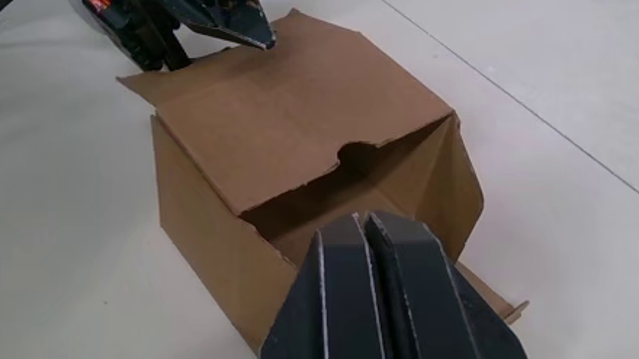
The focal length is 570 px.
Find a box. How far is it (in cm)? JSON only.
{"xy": [278, 141], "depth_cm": 21.7}
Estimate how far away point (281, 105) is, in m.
0.230
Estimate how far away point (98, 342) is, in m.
0.235
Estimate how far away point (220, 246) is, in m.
0.222
